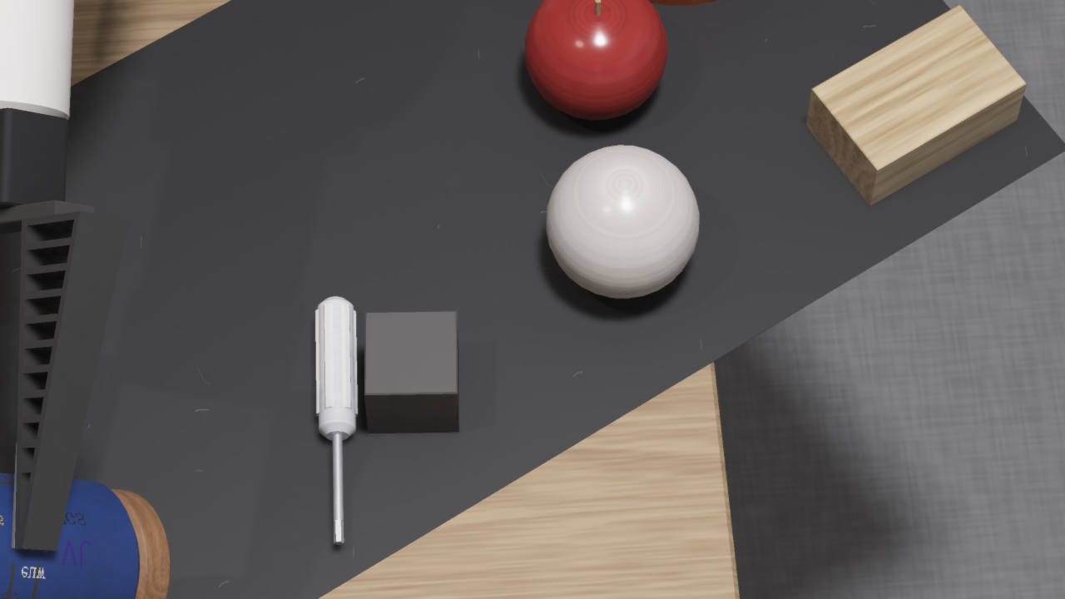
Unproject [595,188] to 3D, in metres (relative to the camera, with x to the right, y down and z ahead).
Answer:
(0.027, -0.047, 1.331)

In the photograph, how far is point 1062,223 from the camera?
2.11m

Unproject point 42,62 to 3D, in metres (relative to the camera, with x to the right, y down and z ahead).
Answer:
(-0.184, -0.089, 1.170)

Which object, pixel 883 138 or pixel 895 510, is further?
pixel 895 510

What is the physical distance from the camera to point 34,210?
1.15 meters

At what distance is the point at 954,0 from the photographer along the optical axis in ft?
7.20

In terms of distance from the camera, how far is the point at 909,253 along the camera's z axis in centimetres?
210.1

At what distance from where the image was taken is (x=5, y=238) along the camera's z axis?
139.2 cm

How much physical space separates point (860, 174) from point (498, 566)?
24.3 centimetres

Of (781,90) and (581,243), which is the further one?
(781,90)

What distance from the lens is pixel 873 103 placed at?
1387mm

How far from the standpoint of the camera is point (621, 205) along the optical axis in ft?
4.35

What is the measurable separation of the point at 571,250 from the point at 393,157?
117 millimetres

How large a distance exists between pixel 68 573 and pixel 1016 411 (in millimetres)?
1016

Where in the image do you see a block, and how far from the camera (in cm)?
(914, 104), 138.7 cm

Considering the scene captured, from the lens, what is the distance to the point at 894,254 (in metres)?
2.10
